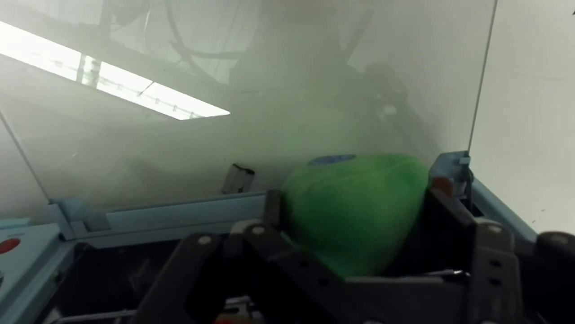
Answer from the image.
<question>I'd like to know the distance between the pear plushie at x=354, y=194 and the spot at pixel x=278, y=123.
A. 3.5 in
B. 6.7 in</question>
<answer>A.</answer>
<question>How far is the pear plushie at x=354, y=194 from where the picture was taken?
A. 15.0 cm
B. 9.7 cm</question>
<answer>A.</answer>
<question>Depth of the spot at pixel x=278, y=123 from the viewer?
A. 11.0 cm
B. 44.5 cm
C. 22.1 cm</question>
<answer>C.</answer>
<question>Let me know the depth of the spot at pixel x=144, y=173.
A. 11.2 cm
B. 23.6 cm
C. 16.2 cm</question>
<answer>B.</answer>
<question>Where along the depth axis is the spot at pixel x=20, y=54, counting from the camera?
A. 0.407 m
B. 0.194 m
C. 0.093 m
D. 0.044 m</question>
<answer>B.</answer>
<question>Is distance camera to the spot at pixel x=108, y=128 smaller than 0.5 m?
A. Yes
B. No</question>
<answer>A.</answer>
